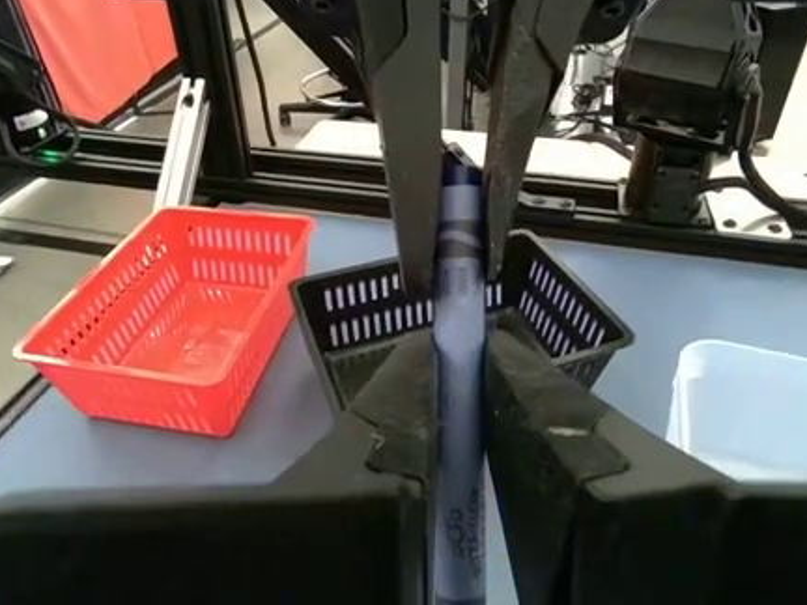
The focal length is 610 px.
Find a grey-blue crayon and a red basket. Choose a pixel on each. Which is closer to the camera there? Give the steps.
Grey-blue crayon: at (460, 323), depth ≈ 10.2 cm
Red basket: at (152, 344), depth ≈ 38.9 cm
Comparison: 10.2 < 38.9
Closer to the camera: grey-blue crayon
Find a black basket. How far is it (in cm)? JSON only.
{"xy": [355, 312], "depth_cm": 36.6}
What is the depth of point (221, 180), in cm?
52.7
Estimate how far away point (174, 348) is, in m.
0.385
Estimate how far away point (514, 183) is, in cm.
10.7
